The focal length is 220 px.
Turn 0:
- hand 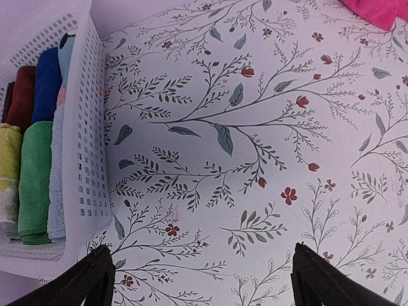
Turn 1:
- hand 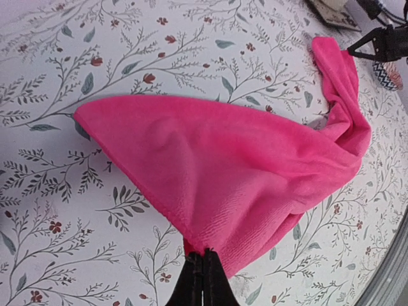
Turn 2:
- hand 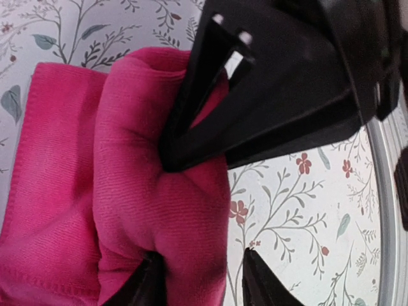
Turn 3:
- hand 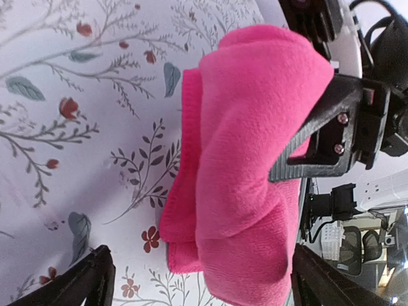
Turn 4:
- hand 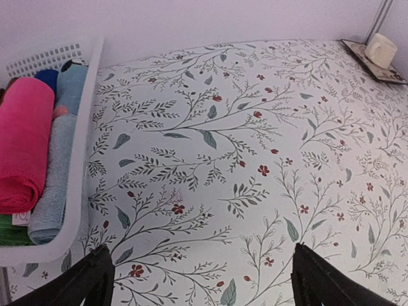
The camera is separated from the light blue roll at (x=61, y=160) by 20.5 cm.
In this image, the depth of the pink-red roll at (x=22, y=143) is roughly 16.4 cm.
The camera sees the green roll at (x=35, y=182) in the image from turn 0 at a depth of 20.4 cm.
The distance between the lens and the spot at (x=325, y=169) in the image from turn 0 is 20.1 cm.
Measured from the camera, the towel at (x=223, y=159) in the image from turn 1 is 23.1 cm away.
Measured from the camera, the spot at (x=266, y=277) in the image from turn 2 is 6.8 cm away.
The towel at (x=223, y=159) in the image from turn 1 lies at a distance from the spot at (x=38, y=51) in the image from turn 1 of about 28.6 cm.
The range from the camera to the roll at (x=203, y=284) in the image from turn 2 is 7.6 cm.
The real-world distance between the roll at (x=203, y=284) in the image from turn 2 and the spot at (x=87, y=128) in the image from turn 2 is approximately 9.9 cm.
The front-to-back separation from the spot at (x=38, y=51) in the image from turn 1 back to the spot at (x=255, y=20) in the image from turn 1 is 11.9 cm.
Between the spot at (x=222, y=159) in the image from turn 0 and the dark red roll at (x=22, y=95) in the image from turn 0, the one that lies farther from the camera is the dark red roll at (x=22, y=95) in the image from turn 0.
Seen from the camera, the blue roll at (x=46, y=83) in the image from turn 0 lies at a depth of 25.6 cm.
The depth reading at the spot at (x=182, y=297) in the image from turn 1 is 5.9 cm.
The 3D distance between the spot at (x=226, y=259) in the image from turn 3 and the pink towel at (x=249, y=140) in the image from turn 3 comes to 6.0 cm.
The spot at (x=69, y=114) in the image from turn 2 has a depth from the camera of 10.7 cm.
